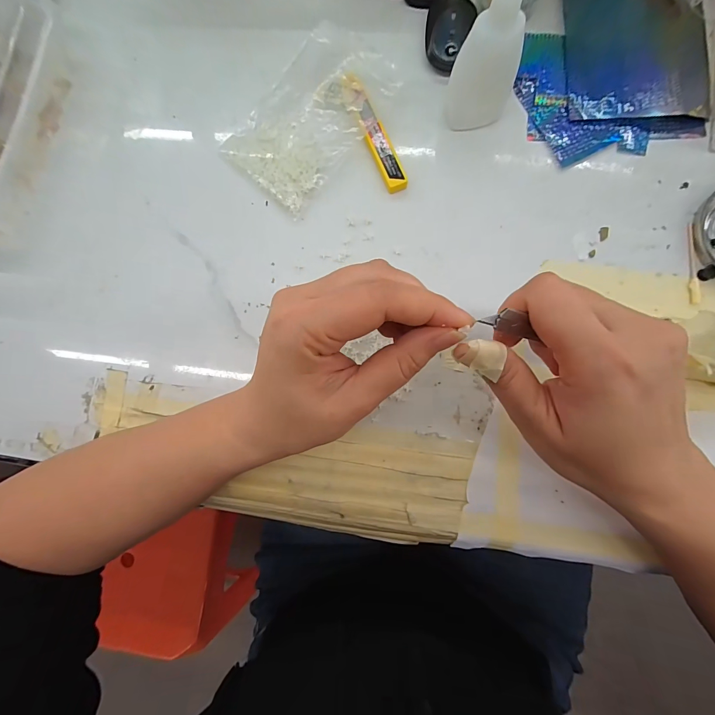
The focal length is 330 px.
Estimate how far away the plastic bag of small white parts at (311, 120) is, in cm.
25.2
